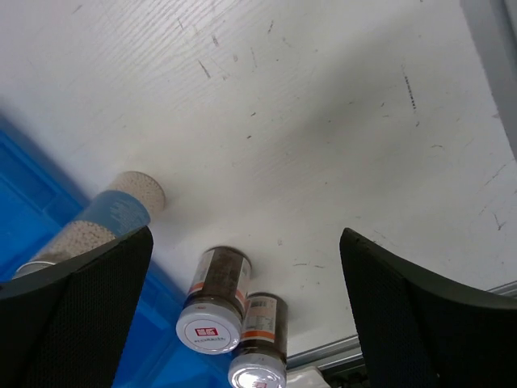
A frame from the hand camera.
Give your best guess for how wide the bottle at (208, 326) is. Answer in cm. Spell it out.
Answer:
six centimetres
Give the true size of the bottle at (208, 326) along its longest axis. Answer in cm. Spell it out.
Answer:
eleven centimetres
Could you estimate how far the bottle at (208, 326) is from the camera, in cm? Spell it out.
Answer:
twenty-nine centimetres
